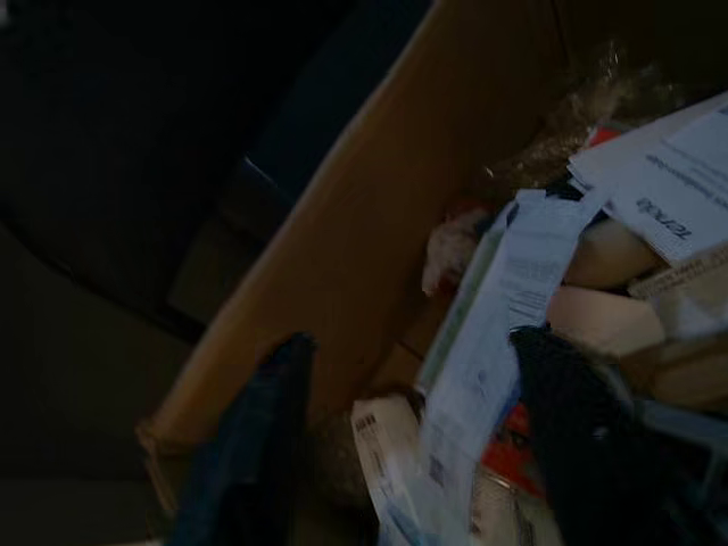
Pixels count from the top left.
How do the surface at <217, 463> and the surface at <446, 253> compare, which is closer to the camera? The surface at <217, 463>.
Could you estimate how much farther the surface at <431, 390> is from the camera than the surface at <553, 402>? 0.183 m.
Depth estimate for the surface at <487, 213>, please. 0.316 m.
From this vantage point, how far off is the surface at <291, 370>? 0.091 m.
